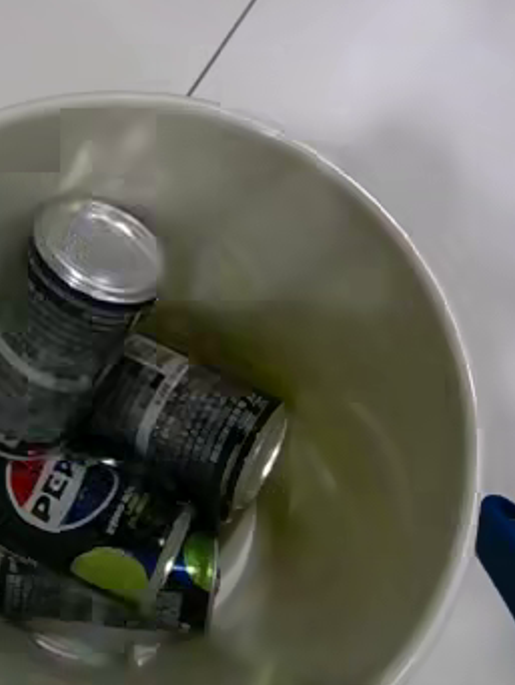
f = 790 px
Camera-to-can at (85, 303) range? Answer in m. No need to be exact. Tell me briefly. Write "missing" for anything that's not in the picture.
Somewhere near 0.29m.

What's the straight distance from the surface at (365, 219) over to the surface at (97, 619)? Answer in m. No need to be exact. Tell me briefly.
Best guess: 0.21m.

